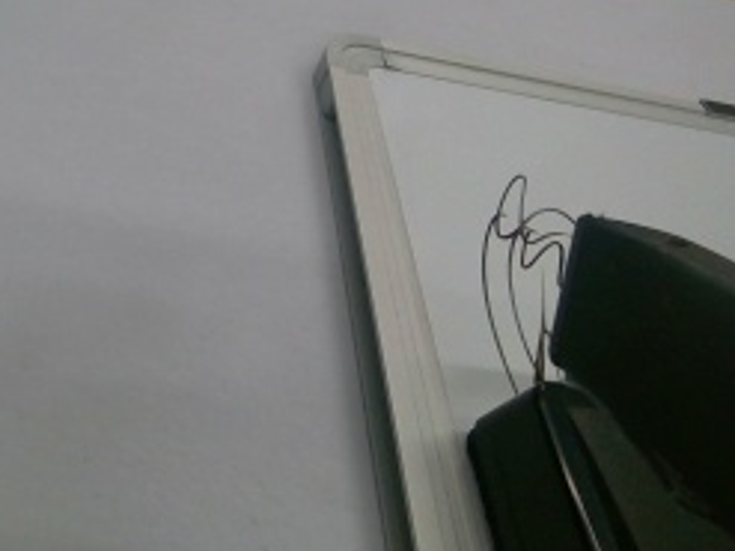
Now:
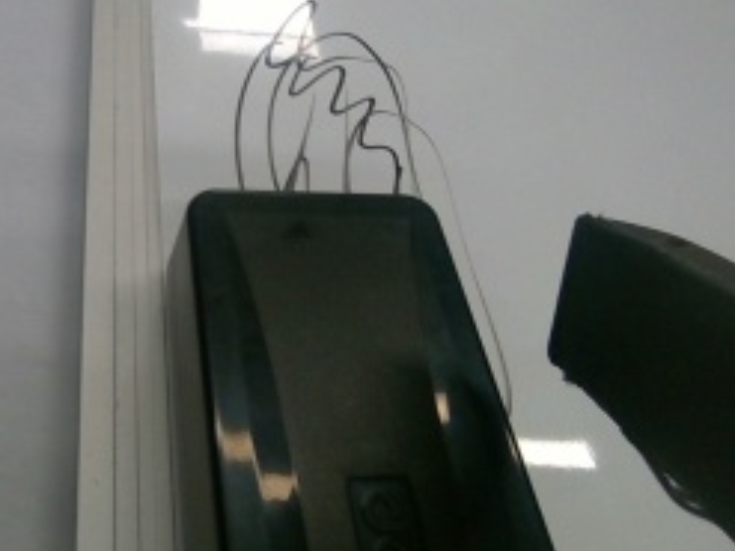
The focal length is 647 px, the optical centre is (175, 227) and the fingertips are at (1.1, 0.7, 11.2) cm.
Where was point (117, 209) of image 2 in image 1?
[410, 370]
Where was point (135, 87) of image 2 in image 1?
[398, 251]
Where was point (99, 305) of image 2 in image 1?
[414, 456]
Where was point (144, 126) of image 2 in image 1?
[414, 290]
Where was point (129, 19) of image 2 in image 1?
[379, 182]
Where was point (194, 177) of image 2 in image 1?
[460, 342]
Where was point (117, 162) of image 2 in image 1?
[400, 324]
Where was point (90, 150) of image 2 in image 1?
[376, 311]
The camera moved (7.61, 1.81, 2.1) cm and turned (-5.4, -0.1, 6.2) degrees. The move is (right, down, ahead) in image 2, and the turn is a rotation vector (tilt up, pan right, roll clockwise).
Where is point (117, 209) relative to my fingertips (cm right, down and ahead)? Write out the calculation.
Match in image 1: (410, 370)
Lens distortion: small
Corrected for the turn = (410, 370) rotated by (5.4, 0.1, -6.2) degrees = (419, 282)
Parallax in x = 419 - 117 = 302 px
Pixels from centre = 419 - 175 = 244 px
Depth = (focal length * move right - pixels from centre * move ahead) / parallax = (647 * 7.61 - 244 * 2.1) / 302 = (4923.67 - 512.4) / 302 = 4411.27 / 302 = 14.6 cm
Right of the camera = (x - centre x) * depth / focal length = (117 - 175) * 14.6 / 647 = -1.3 cm
Down from the camera = (y - centre y) * depth / focal length = (209 - 227) * 14.6 / 647 = -0.4 cm
From the fingertips = (right, down, depth) - fingertips = (-1.3, -0.4, 14.6) - (1.1, 0.7, 11.2) = (-2.4, -1.1, 3.4) cm
Between the fingers? no
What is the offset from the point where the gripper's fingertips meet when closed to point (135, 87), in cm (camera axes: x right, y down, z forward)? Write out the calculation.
Match in image 1: (398, 251)
Lens distortion: small
Corrected for the turn = (398, 251) rotated by (5.4, 0.1, -6.2) degrees = (398, 166)
Parallax in x = 398 - 135 = 263 px
Pixels from centre = 398 - 175 = 223 px
Depth = (focal length * move right - pixels from centre * move ahead) / parallax = (647 * 7.61 - 223 * 2.1) / 263 = (4923.67 - 468.3) / 263 = 4455.37 / 263 = 16.9 cm
Right of the camera = (x - centre x) * depth / focal length = (135 - 175) * 16.9 / 647 = -1.0 cm
Down from the camera = (y - centre y) * depth / focal length = (87 - 227) * 16.9 / 647 = -3.7 cm
From the fingertips = (right, down, depth) - fingertips = (-1.0, -3.7, 16.9) - (1.1, 0.7, 11.2) = (-2.1, -4.4, 5.7) cm
Between the fingers? no
